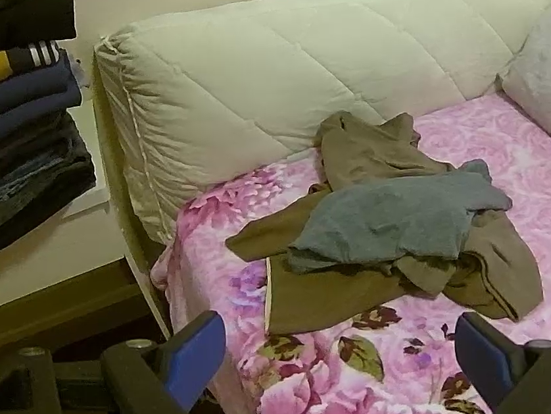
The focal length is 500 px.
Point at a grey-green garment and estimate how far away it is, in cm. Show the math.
Pixel: (377, 222)
Endpoints: (290, 245), (510, 200)
Size in pixels = sqrt((510 - 290)^2 + (245 - 200)^2) = 225 px
Real size ≈ 39.2 cm
Depth = focal length * real size / size in pixels = 500 * 39.2 / 225 = 87.1 cm
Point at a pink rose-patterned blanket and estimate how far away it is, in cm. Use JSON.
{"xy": [377, 382], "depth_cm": 66.0}
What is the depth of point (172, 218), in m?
1.079
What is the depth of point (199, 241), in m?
0.901
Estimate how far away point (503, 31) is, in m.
1.132
